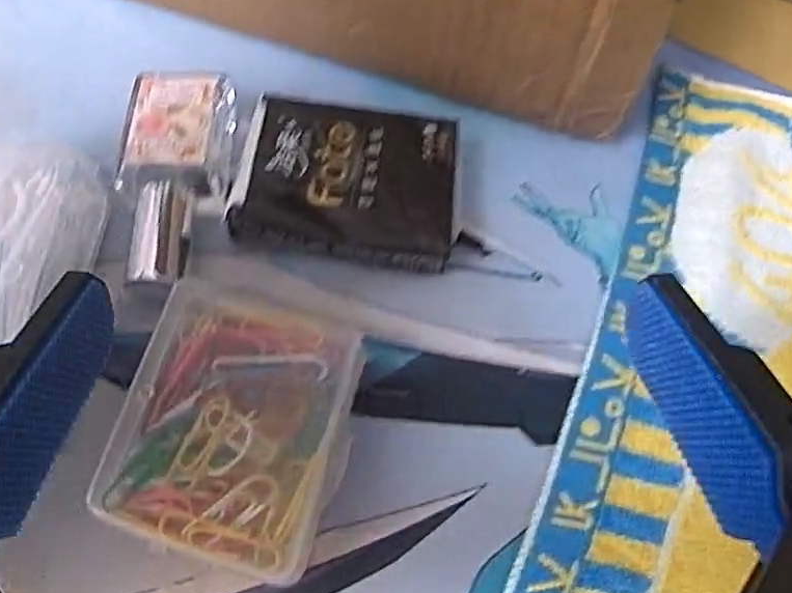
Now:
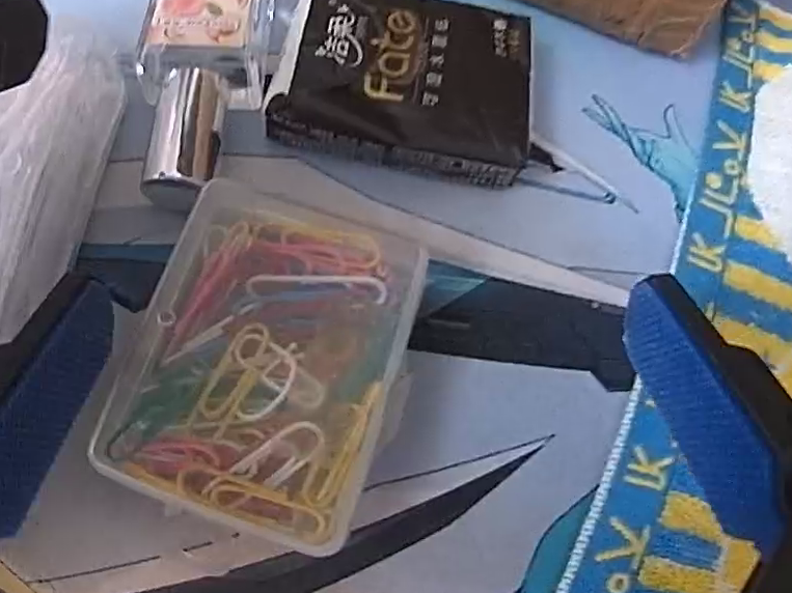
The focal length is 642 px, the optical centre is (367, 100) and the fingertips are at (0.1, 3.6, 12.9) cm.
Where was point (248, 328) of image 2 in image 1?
[214, 400]
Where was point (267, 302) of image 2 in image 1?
[229, 378]
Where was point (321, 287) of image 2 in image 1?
[273, 365]
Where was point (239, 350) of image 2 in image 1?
[207, 418]
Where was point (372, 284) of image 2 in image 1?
[315, 362]
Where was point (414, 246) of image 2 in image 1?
[352, 329]
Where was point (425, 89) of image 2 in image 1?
[360, 194]
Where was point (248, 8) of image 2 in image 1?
[209, 128]
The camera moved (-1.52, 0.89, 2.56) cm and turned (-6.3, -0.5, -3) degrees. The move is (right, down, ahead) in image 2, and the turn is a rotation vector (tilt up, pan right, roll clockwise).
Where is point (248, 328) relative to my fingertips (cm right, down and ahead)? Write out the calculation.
Match in image 1: (214, 400)
Lens distortion: too large to triangulate
Estimated depth ≈ 11.9 cm
Right of the camera ≈ -2.3 cm
Down from the camera ≈ 4.5 cm
Offset = (right, down, depth) − fingertips = (-2.3, 4.5, 11.9) − (0.1, 3.6, 12.9) = (-2.4, 0.9, -1.0) cm
Would closing now pinch that exact spot? maybe
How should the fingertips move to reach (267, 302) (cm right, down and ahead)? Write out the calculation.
Match in image 1: (229, 378)
Lens distortion: too large to triangulate
Estimated depth ≈ 12.2 cm
Right of the camera ≈ -2.0 cm
Down from the camera ≈ 4.0 cm
Offset = (right, down, depth) − fingertips = (-2.0, 4.0, 12.2) − (0.1, 3.6, 12.9) = (-2.1, 0.4, -0.7) cm
Would closing now pinch that exact spot? maybe
